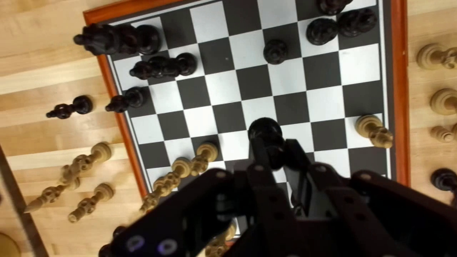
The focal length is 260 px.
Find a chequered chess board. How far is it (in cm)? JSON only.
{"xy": [324, 88], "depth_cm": 30.6}
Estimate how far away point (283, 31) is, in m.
0.296
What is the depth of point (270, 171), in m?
0.125
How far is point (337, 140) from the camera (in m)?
0.322
